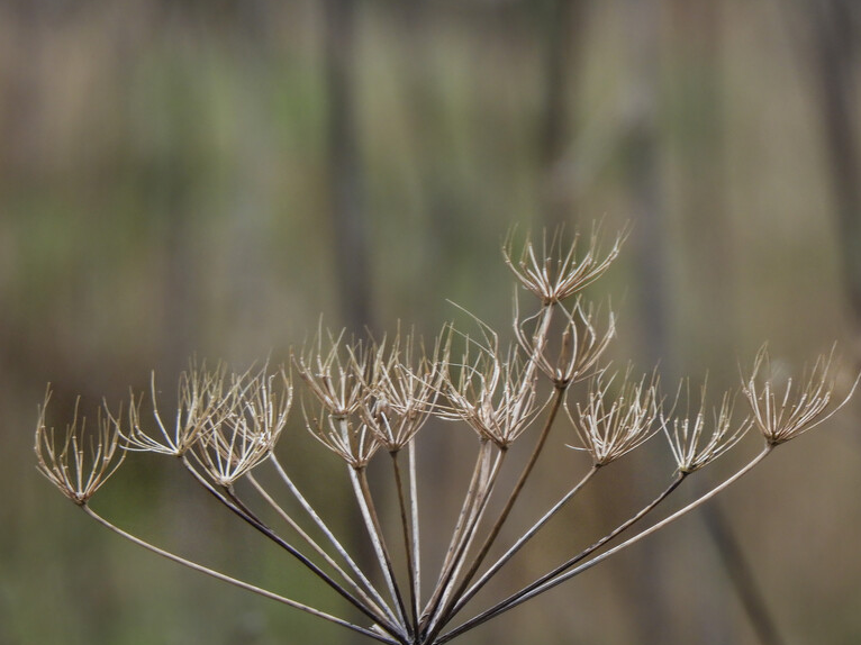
The seed head cluster at pixel [426, 393] lies at roughly 25.3 cm from the camera.
The dark stem segment at pixel [556, 571] lies at roughly 24.3 cm from the camera.
Between the dark stem segment at pixel [556, 571] and the seed head cluster at pixel [426, 393], the distance is 3.8 cm.
